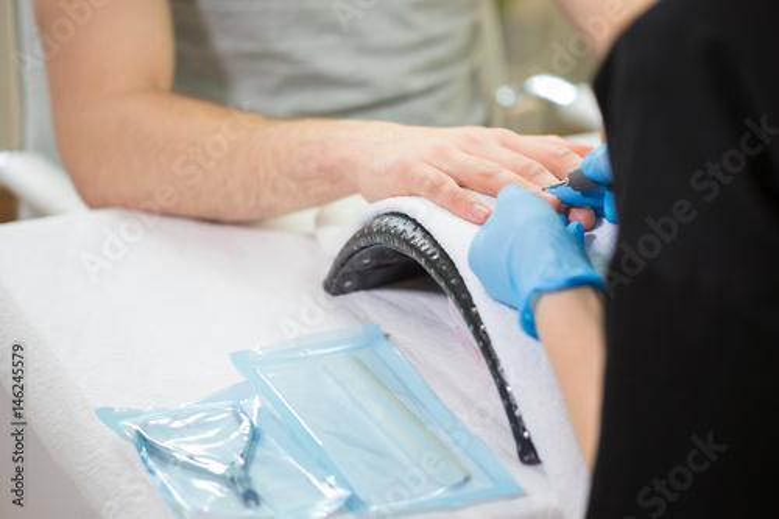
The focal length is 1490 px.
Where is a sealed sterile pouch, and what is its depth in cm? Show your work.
Pixel: (373, 421)
Endpoints: (236, 353), (516, 493)
Span in pixels = √((516 − 236)² + (493 − 353)²) = 313 px
True span ≈ 21.9 cm
Distance = focal length × true span ÷ span in pixels = 1490 × 21.9 ÷ 313 = 104.3 cm
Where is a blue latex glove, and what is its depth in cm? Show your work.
Pixel: (528, 253)
Endpoints: (497, 197), (553, 289)
Span in pixels = √((553 − 497)² + (289 − 197)²) = 108 px
True span ≈ 7.4 cm
Distance = focal length × true span ÷ span in pixels = 1490 × 7.4 ÷ 108 = 102.1 cm
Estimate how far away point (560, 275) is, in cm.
97.1
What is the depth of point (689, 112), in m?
0.881
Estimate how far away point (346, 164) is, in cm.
131.2
